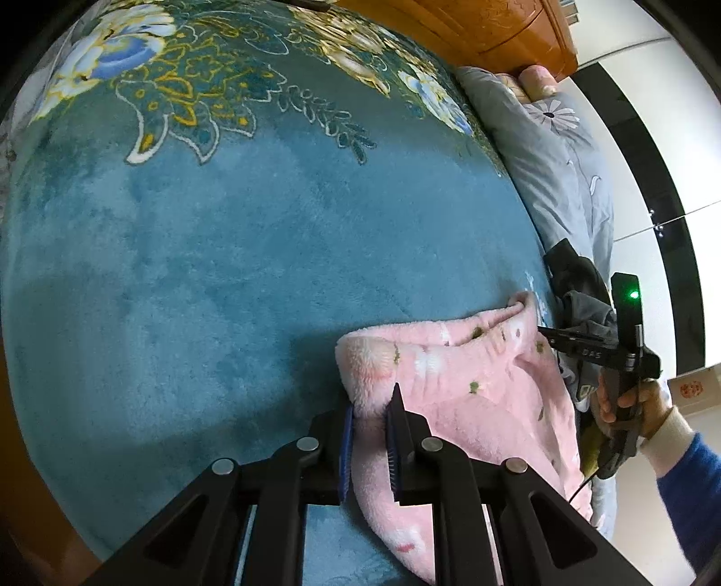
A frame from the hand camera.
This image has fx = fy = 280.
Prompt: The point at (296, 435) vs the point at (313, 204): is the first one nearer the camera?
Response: Yes.

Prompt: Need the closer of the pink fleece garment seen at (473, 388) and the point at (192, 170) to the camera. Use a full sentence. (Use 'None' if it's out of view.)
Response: In the comparison between the pink fleece garment seen at (473, 388) and the point at (192, 170), the closer to the camera is the point at (192, 170).

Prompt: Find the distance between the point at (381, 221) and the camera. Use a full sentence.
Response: As far as I can tell, the point at (381, 221) is 19.7 centimeters from the camera.

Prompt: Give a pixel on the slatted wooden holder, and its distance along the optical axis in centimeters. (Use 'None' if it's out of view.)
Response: None

